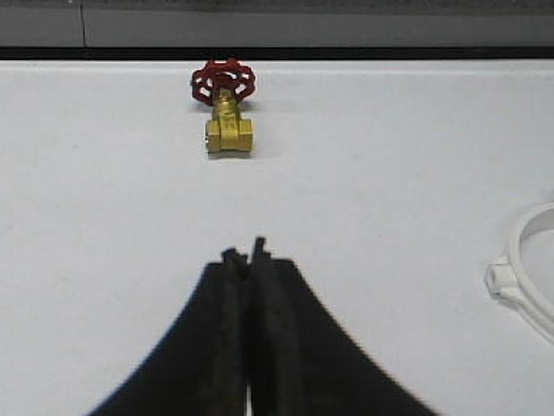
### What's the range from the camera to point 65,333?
40.5 cm

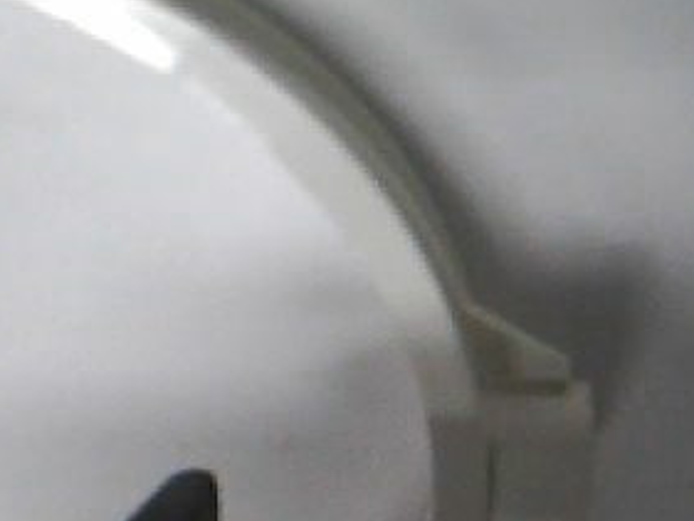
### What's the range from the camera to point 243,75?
11.7 cm

